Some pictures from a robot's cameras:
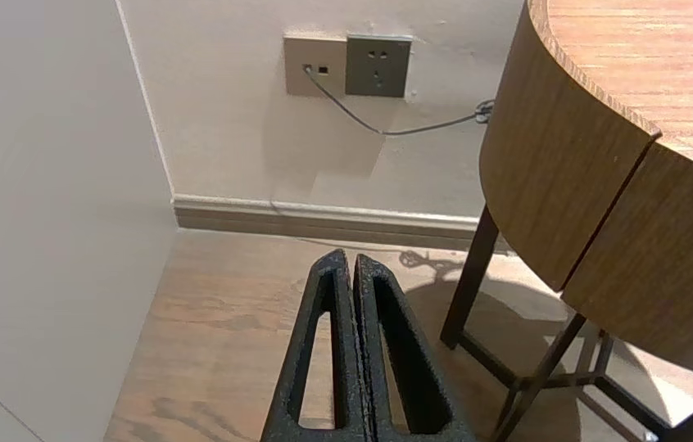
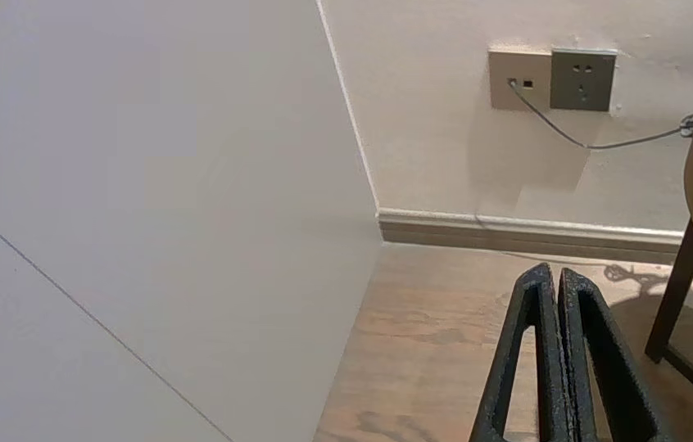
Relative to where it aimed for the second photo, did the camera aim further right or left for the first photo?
right
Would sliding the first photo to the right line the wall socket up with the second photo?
yes
